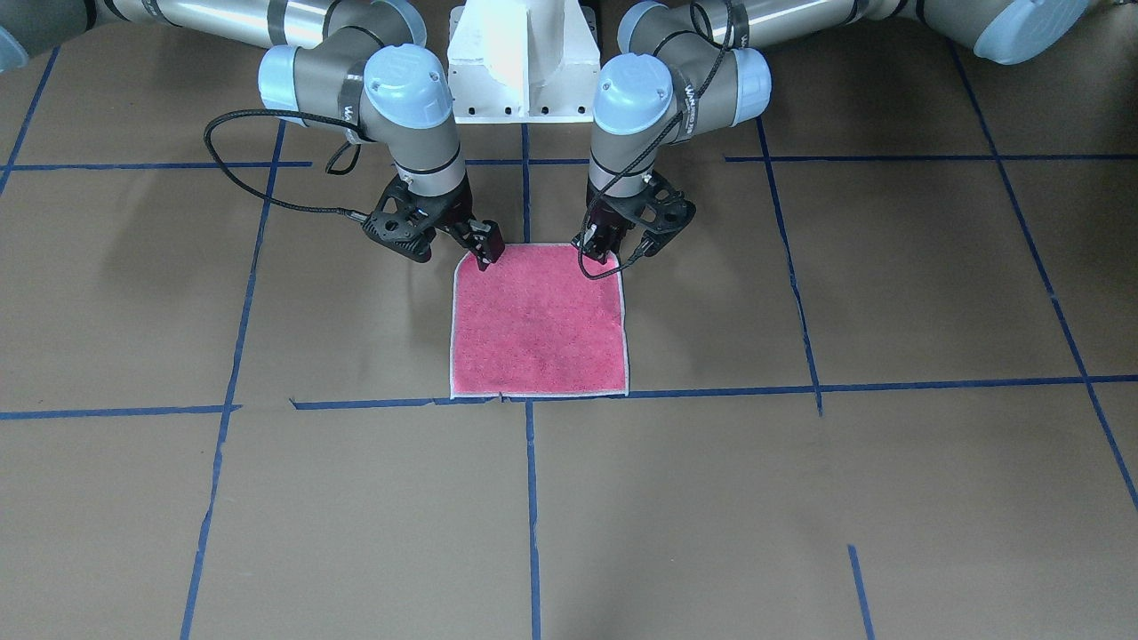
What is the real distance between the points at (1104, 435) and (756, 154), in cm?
63.3
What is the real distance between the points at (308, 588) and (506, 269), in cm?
48.2
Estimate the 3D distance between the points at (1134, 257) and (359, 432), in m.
1.201
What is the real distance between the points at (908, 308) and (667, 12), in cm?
55.3
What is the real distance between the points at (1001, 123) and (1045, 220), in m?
0.194
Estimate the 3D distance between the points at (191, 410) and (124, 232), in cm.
31.6
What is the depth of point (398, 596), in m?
0.727
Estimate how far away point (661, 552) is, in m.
0.758
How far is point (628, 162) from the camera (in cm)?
66.9
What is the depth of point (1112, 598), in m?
0.756
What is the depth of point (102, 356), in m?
0.832
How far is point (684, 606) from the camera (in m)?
0.735
